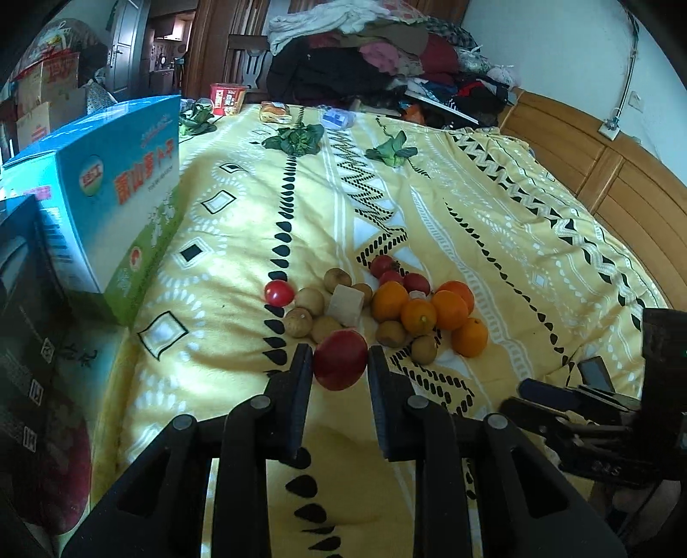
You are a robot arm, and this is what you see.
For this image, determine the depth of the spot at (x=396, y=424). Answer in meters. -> 0.07 meters
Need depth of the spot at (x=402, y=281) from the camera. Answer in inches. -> 11 inches
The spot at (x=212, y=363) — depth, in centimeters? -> 15 centimeters
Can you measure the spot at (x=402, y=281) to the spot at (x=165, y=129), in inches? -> 11 inches
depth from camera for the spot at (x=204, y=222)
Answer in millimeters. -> 258 millimeters
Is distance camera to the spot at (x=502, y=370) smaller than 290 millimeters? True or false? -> True
